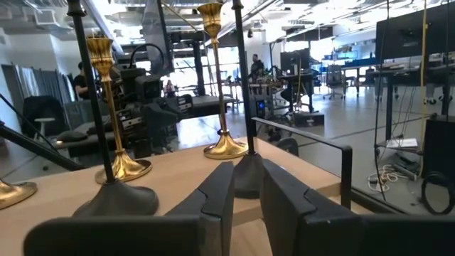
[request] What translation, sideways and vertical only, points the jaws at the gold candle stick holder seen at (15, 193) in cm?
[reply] Needs 24.4 cm left and 9.9 cm down to point at the gold candle stick holder seen at (15, 193).
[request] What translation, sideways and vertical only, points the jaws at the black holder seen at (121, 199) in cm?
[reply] Needs 10.0 cm left and 7.0 cm down to point at the black holder seen at (121, 199).
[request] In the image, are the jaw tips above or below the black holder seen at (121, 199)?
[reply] In the image, the jaw tips are above the black holder seen at (121, 199).
